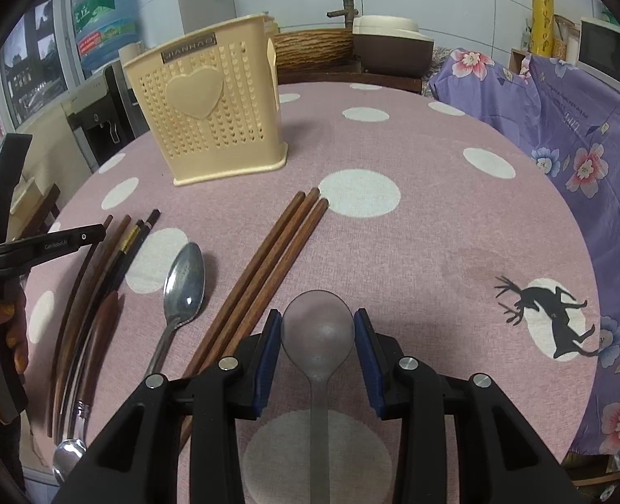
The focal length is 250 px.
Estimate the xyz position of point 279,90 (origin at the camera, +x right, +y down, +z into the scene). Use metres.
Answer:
(-0.069, -0.355, 0.473)

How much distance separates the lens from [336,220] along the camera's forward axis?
18.7 centimetres

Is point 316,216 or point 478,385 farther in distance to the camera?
point 316,216

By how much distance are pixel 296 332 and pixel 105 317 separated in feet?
0.482

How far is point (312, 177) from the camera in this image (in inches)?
8.99

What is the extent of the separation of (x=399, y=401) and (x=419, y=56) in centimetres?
75.2

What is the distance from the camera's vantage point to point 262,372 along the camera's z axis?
0.260ft

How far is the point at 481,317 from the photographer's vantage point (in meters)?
0.123

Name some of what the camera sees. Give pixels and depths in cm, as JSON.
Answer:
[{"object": "holder", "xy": [212, 110], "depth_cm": 19.0}, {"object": "spoon", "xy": [181, 291], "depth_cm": 14.0}, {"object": "ladle", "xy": [317, 336], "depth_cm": 11.0}]

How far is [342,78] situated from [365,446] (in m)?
0.774

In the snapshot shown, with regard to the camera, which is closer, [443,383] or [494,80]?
[443,383]

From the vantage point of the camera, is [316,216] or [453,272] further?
[316,216]

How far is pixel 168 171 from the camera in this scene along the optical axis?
0.284 meters

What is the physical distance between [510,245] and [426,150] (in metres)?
0.148

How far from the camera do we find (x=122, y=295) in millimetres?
161

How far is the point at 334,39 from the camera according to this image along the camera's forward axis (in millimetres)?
566

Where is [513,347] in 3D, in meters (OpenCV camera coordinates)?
(0.121, 0.057, 0.106)

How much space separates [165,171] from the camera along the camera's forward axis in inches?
11.22
